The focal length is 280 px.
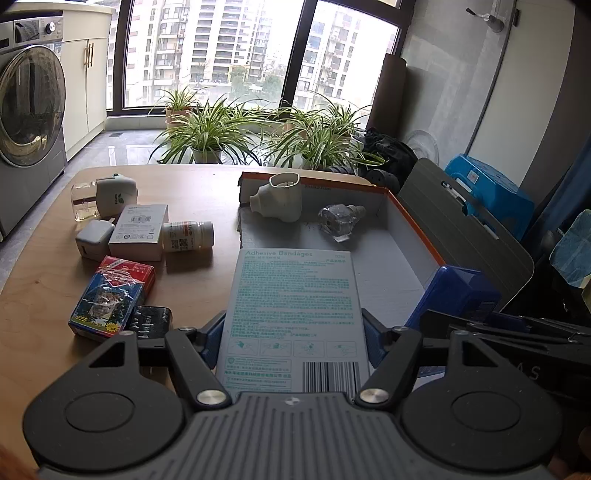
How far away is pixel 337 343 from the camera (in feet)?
0.39

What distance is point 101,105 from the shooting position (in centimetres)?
126.8

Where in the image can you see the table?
(44, 295)

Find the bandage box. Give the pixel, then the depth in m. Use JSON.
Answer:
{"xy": [296, 314], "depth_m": 0.129}

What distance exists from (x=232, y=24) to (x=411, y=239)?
1797 mm

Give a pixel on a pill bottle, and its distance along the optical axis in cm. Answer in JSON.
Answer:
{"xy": [188, 236], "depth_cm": 27.3}

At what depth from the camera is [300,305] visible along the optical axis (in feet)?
0.43

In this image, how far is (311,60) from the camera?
1.53 meters

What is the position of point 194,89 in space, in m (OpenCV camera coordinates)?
(-0.668, -1.090, 1.529)

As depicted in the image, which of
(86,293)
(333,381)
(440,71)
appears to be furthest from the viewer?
(440,71)

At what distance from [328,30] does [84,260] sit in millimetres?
1943

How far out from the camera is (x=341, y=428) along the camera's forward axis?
4.9 centimetres

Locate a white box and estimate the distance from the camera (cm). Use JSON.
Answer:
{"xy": [140, 231], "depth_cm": 26.2}

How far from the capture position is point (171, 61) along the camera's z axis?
4.425ft

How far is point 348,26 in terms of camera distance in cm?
137.8

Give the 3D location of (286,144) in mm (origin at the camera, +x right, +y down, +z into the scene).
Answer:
(-33, -460, 1115)

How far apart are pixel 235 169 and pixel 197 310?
0.30m

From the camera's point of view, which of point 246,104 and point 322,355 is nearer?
point 322,355

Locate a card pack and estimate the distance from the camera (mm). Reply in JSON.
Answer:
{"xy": [111, 295], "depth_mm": 203}

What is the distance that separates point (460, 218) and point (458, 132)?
2.537ft

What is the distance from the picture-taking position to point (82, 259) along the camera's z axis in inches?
9.56
